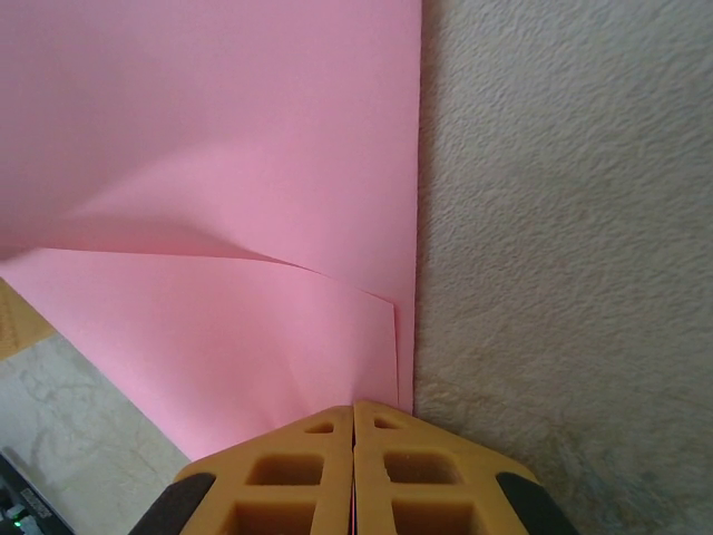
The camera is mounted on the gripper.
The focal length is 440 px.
Question: From this vantage point, how far off is pixel (75, 103)?
Answer: 0.111 m.

Question: Could you check which is nearer to the camera, pixel (262, 367) or pixel (107, 512)?
Answer: Pixel (262, 367).

Question: Would you say pixel (150, 230) sits under 0.069 m away from the camera?
Answer: Nope.

Question: Tell me the distance between the camera and pixel (547, 276).
Answer: 0.061 m.

Question: What's nearer the camera in this picture, pixel (188, 343) or pixel (153, 499)?
Answer: Pixel (188, 343).

Question: Between pixel (107, 512) and pixel (262, 367), how far is it?
Answer: 0.215 m.

Question: Please estimate how far pixel (150, 230) lies from pixel (153, 499).
Answer: 0.142 m.

